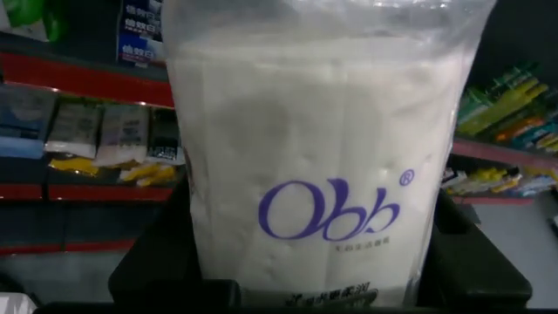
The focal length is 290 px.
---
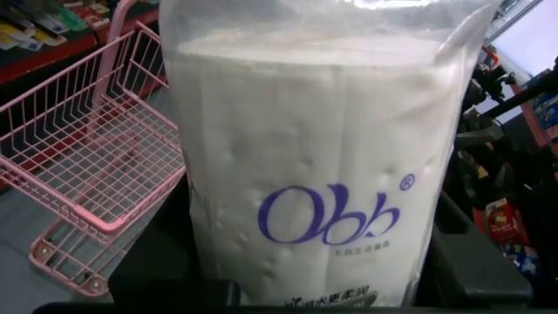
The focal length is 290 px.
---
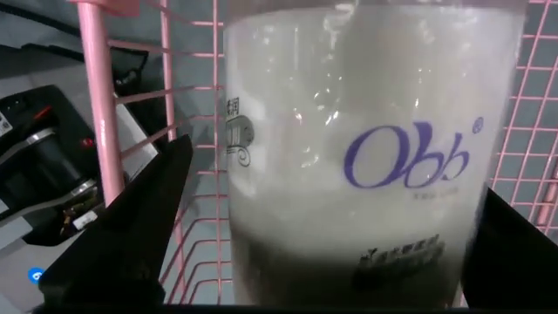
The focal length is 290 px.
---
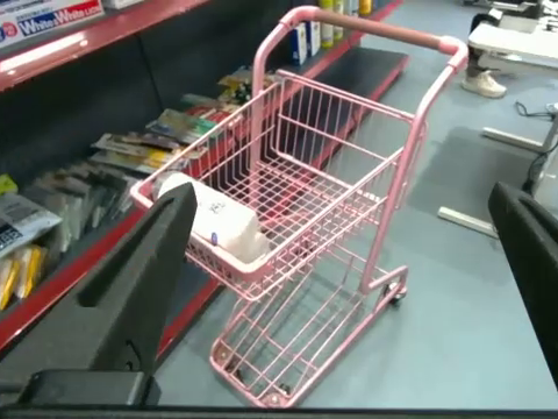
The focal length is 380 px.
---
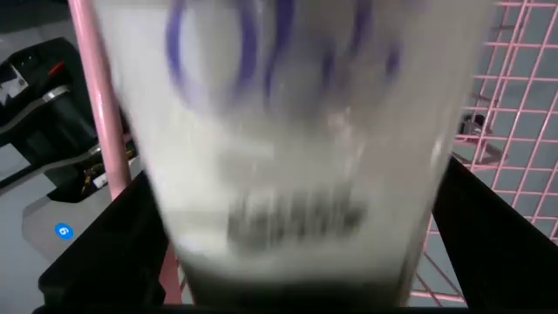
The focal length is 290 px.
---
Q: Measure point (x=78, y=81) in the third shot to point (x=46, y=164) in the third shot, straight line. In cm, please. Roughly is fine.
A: Approximately 23 centimeters
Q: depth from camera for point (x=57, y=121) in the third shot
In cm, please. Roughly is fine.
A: Approximately 63 centimeters
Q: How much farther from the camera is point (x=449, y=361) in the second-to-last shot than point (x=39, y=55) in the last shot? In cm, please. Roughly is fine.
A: 50 centimeters
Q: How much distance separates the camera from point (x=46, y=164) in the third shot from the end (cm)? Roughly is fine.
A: Approximately 67 centimeters
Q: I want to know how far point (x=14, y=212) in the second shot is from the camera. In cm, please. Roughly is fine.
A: Approximately 102 centimeters
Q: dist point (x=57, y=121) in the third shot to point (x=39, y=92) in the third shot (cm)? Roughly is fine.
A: Approximately 7 centimeters
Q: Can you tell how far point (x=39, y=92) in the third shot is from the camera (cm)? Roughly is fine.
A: Approximately 61 centimeters
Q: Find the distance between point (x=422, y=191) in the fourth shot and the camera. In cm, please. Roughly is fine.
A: Approximately 159 centimeters
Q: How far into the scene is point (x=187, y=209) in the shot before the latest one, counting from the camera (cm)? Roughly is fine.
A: Approximately 12 centimeters
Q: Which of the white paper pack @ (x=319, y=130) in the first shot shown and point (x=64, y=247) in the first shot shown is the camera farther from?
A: Point (x=64, y=247) in the first shot shown
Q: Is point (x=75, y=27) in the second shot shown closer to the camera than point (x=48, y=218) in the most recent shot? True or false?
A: False
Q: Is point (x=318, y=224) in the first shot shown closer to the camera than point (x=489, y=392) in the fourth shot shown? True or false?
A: True
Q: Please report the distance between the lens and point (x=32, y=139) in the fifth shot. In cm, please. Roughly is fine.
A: Approximately 67 centimeters
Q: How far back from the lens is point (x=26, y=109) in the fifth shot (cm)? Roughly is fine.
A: Approximately 64 centimeters
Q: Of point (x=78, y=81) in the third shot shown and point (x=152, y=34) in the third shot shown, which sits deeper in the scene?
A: Point (x=152, y=34) in the third shot shown
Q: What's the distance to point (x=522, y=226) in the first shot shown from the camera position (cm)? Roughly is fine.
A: Approximately 237 centimeters
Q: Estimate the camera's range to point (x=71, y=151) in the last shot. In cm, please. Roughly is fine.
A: Approximately 70 centimeters
